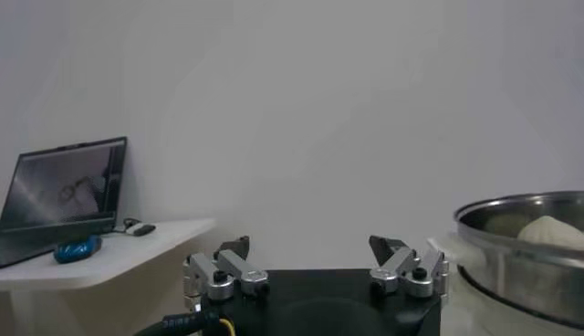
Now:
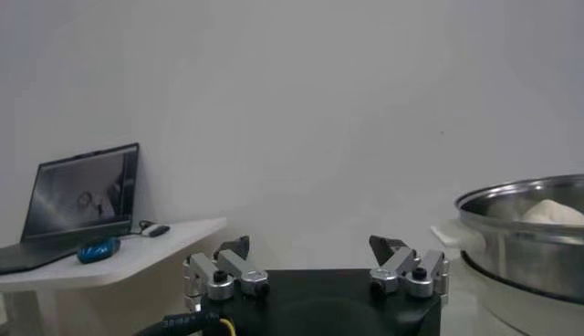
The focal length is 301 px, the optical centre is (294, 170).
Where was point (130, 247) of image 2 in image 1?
[113, 247]
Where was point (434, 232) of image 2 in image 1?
[431, 245]
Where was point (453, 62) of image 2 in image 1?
[453, 71]
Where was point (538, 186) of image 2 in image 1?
[538, 201]
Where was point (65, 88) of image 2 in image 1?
[51, 76]
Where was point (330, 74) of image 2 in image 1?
[329, 76]
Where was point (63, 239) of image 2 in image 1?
[41, 235]
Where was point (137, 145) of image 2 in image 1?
[125, 139]
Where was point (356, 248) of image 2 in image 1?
[347, 255]
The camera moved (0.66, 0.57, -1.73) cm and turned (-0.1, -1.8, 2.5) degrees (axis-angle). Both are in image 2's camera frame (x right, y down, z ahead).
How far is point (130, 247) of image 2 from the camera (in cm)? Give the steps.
Same point in image 1: (113, 247)
Lens distortion: small
Corrected for the turn = (113, 247) rotated by (0.1, 1.8, -2.5) degrees = (129, 253)
Parallax in y = 253 - 247 = 6 px, too small to triangulate
Depth by eye: about 54.7 cm
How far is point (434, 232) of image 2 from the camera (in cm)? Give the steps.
Same point in image 1: (431, 245)
Lens distortion: small
Corrected for the turn = (431, 245) rotated by (0.1, 1.8, -2.5) degrees = (446, 239)
Parallax in x = 446 - 434 = 12 px
Pixels from centre = 446 - 294 = 152 px
Depth = (focal length * move right - pixels from centre * move ahead) / parallax = (301 * 0.66 - 152 * (-1.73)) / 12 = (198.66 - (-262.96)) / 12 = 461.62 / 12 = 38.5 cm
